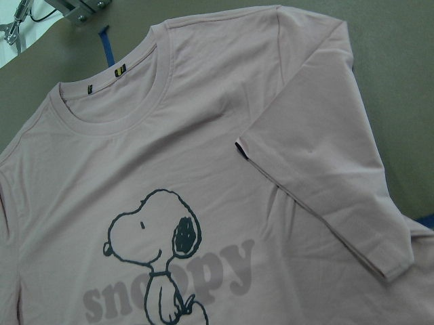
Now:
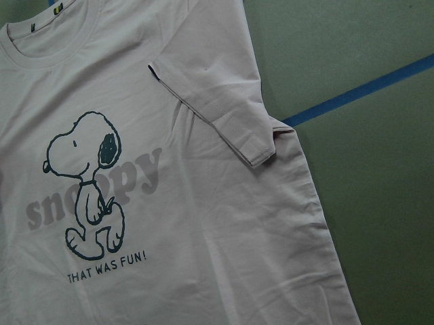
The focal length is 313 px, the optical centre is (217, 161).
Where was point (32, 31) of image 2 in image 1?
[89, 93]
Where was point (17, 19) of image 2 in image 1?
[71, 79]
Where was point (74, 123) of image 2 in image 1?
[142, 201]
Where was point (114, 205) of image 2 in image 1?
[195, 305]
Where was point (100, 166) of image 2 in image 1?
[175, 255]
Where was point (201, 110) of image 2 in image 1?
[306, 200]
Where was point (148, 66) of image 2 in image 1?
[235, 143]
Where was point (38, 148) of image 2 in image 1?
[98, 227]
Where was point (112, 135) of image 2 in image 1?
[189, 219]
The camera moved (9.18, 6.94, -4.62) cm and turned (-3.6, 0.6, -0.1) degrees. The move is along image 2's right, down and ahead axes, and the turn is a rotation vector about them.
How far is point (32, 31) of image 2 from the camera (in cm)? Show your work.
Same point in image 1: (89, 93)
Lens distortion: small
With the camera's turn undone = (89, 93) rotated by (3.6, -0.6, 0.1) degrees = (83, 72)
Parallax in x = 83 − 32 = 51 px
Pixels from centre = 83 − 217 = -134 px
Depth = (focal length × move right − pixels from centre × move ahead) / parallax = (313 × 9.18 − (-134) × (-4.62)) / 51 = (2873.34 − 619.08) / 51 = 2254.26 / 51 = 44.2 cm
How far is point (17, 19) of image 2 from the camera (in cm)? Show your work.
Same point in image 1: (71, 79)
Lens distortion: small
With the camera's turn undone = (71, 79) rotated by (3.6, -0.6, 0.1) degrees = (64, 57)
Parallax in x = 64 − 17 = 47 px
Pixels from centre = 64 − 217 = -153 px
Depth = (focal length × move right − pixels from centre × move ahead) / parallax = (313 × 9.18 − (-153) × (-4.62)) / 47 = (2873.34 − 706.86) / 47 = 2166.48 / 47 = 46.1 cm
